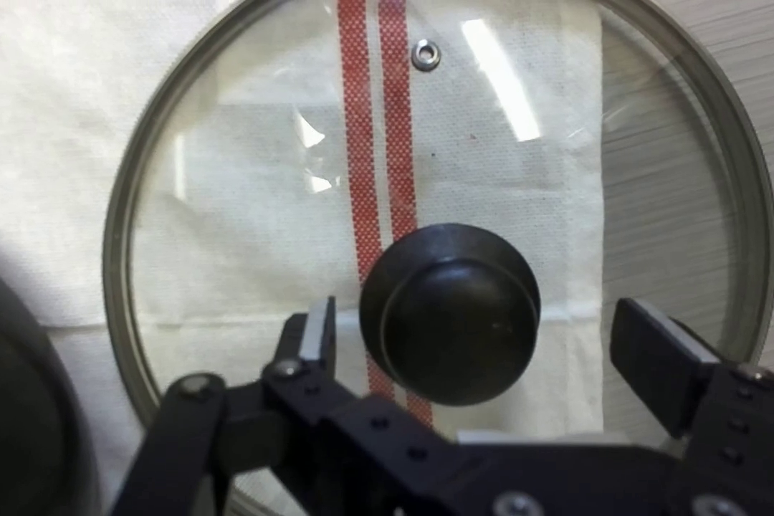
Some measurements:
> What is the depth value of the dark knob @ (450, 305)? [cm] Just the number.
14.7
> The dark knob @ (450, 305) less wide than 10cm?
yes
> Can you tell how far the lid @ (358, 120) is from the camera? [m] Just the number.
0.192
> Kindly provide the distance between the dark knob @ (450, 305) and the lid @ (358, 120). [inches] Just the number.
3.3
